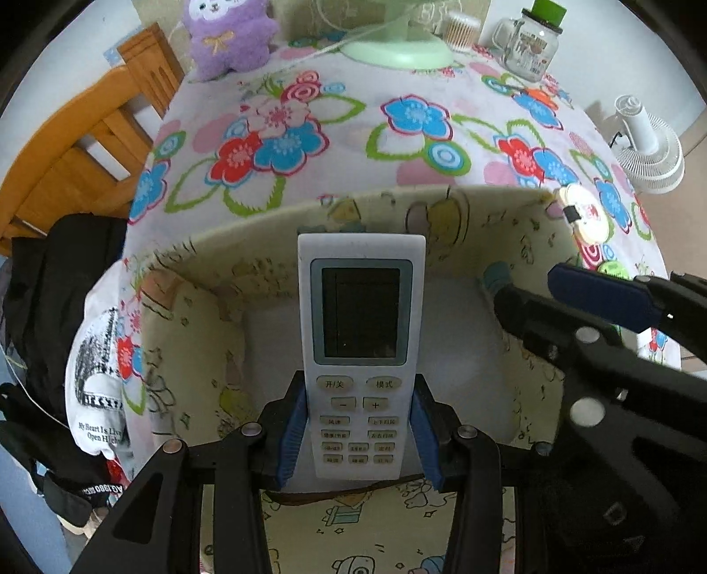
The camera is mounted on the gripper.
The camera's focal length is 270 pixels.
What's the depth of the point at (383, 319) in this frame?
4 inches
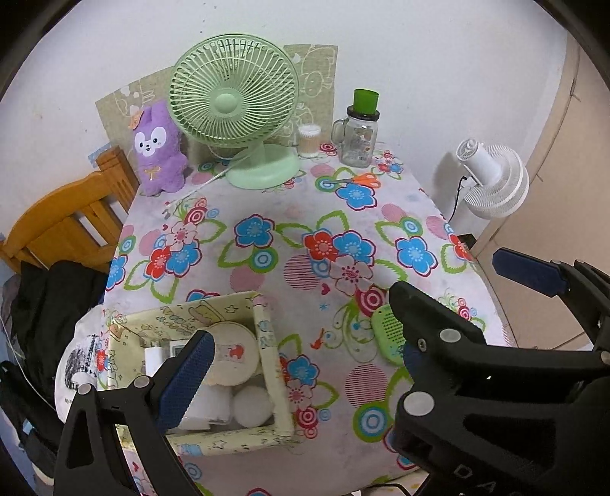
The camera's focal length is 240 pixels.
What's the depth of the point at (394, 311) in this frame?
4 inches
